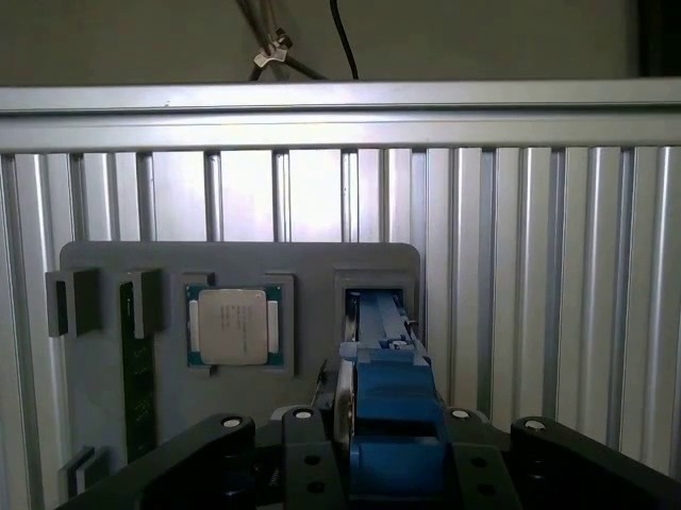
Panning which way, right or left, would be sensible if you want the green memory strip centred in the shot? Left
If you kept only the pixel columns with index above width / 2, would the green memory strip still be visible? No
